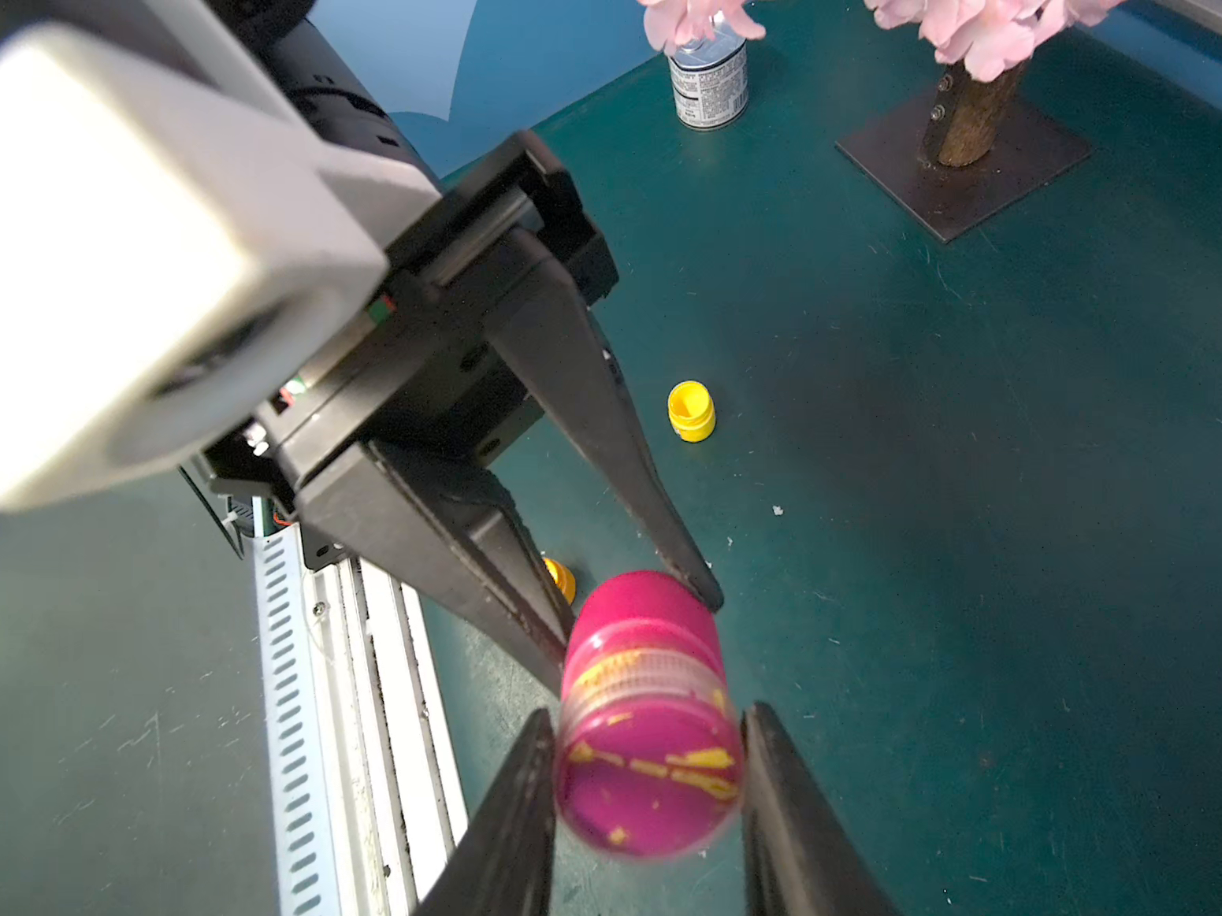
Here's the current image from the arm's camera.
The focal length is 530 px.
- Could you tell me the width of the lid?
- 2.9 centimeters.
